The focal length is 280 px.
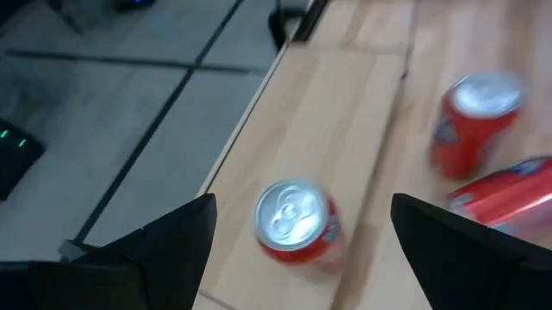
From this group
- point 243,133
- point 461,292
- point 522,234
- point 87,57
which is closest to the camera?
point 461,292

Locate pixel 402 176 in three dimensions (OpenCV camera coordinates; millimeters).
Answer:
(160, 25, 360)

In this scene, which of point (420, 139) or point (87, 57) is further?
point (87, 57)

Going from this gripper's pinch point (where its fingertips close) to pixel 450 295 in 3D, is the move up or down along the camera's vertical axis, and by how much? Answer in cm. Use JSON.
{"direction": "down", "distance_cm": 1.9}

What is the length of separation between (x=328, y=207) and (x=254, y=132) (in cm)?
23.8

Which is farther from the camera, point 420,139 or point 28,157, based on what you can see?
point 28,157

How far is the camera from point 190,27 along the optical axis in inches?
94.20

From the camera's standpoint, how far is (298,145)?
385 mm

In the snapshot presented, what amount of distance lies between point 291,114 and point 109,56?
2.792m

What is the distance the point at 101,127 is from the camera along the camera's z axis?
202.2cm

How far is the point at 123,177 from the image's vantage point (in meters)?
1.660

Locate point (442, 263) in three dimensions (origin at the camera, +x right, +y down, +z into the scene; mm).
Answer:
(47, 30, 79)

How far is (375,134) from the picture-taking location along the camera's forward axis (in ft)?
1.168

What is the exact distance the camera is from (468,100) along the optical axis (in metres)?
0.253

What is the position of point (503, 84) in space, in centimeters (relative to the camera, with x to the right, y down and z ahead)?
(20.3, -6.6, 24.9)

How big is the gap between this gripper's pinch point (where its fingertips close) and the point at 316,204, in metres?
0.103

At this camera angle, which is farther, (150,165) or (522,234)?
(150,165)

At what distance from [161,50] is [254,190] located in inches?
92.90

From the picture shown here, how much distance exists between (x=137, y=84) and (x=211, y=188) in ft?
7.009

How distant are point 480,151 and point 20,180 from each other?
2673mm

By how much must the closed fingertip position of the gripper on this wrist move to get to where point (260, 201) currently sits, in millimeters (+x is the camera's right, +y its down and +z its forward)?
(-24, 17, 117)

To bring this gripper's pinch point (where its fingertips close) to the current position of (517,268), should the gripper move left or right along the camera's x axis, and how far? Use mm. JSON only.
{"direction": "right", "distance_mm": 39}

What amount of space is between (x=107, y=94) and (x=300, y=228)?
8.300 feet

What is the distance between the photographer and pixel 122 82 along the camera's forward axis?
225.9 centimetres

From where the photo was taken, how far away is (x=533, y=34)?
1.375ft

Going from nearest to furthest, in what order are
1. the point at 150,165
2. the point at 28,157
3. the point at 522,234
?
the point at 522,234 < the point at 150,165 < the point at 28,157

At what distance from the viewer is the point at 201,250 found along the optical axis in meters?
0.090
